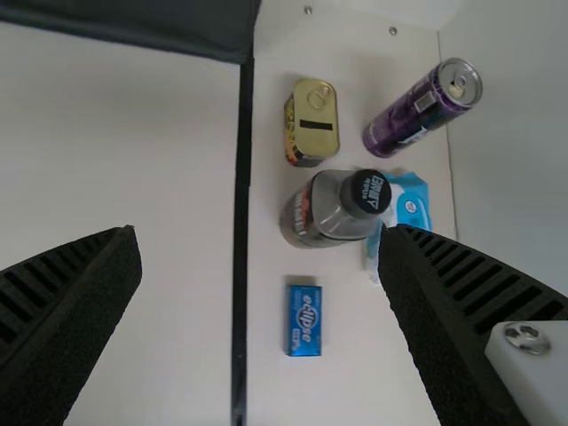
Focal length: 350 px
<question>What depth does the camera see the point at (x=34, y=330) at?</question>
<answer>Around 0.068m</answer>
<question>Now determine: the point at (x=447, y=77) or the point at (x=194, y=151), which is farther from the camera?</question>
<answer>The point at (x=194, y=151)</answer>
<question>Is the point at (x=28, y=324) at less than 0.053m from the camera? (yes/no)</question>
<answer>No</answer>
